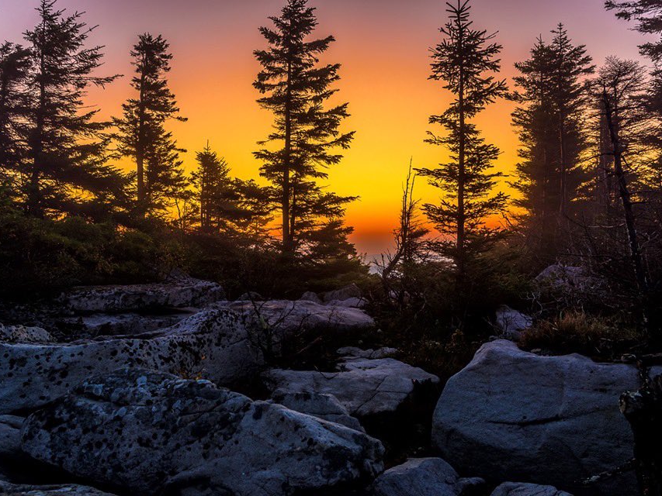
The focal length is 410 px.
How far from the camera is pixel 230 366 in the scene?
6.53 metres

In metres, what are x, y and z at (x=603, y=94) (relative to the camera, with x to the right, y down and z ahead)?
(4.05, -2.28, 6.05)

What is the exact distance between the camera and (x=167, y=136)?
32.9 m

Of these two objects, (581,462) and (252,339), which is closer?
(581,462)

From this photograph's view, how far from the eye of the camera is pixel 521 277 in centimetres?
1178

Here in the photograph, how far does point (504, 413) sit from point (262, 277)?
1316cm

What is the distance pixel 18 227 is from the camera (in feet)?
34.9

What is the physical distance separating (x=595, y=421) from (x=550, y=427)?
0.52m

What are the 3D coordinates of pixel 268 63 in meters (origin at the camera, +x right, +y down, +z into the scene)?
(-3.38, -9.94, 22.28)

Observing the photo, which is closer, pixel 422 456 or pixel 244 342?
pixel 422 456

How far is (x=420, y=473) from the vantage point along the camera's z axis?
4.36 m

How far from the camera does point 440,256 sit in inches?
529

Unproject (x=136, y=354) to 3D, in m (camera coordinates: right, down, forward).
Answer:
(-2.52, 1.38, 5.38)

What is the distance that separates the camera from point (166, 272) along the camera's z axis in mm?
12869

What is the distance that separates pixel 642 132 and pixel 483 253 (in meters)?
22.0

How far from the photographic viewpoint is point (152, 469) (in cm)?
341

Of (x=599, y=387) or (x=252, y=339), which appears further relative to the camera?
(x=252, y=339)

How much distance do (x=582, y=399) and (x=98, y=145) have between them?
29.7 meters

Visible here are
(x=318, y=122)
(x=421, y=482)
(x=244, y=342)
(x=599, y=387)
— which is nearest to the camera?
(x=421, y=482)

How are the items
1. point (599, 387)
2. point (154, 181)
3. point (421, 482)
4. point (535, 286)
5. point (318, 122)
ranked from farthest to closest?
1. point (154, 181)
2. point (318, 122)
3. point (535, 286)
4. point (599, 387)
5. point (421, 482)

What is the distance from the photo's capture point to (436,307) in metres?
10.5

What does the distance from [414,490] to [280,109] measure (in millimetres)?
21087

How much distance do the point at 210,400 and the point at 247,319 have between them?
11.3 feet
